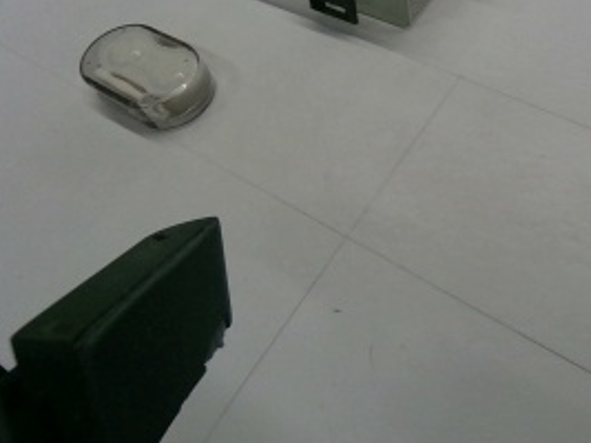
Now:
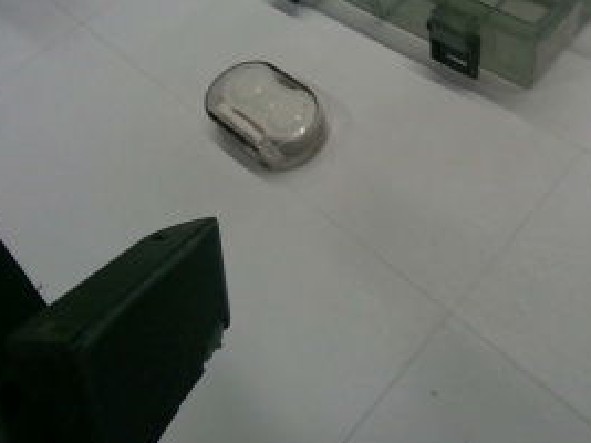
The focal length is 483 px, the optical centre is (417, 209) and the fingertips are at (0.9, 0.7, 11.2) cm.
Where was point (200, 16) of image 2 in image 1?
out of view
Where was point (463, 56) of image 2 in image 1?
[340, 1]
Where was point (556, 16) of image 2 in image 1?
out of view
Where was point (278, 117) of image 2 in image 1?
[160, 75]
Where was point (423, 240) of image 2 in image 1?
[316, 175]
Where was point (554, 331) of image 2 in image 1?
[444, 238]
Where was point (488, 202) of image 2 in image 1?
[375, 133]
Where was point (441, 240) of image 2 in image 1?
[333, 173]
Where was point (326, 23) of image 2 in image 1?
out of view
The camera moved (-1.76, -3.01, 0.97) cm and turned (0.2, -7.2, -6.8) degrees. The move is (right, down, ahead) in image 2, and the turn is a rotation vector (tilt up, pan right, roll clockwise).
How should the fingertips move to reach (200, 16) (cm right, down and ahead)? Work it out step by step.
Match in image 1: out of view, so can't triangulate
Estimated depth ~ 29.2 cm
Right of the camera ~ -13.2 cm
Down from the camera ~ -11.8 cm
Offset = (right, down, depth) - fingertips = (-13.2, -11.8, 29.2) - (0.9, 0.7, 11.2) = (-14.1, -12.5, 18.0) cm
Between the fingers? no
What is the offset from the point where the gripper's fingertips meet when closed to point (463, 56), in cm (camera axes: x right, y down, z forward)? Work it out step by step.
Match in image 1: (340, 1)
Lens distortion: small
Without the rotation = (340, 1) rotated by (-0.2, 7.2, 6.8) degrees = (426, 1)
Shift in y = 1 - 56 = -55 px
Pixels from centre = 1 - 209 = -208 px
Depth = (focal length * move down - pixels from centre * move ahead) / shift = (483 * (-3.01) - (-208) * 0.97) / (-55) = (-1453.83 - (-201.76)) / (-55) = -1252.07 / (-55) = 22.8 cm
Right of the camera = (x - centre x) * depth / focal length = (463 - 417) * 22.8 / 483 = 2.2 cm
Down from the camera = (y - centre y) * depth / focal length = (56 - 209) * 22.8 / 483 = -7.2 cm
Offset = (right, down, depth) - fingertips = (2.2, -7.2, 22.8) - (0.9, 0.7, 11.2) = (1.3, -7.9, 11.6) cm
Between the fingers? no
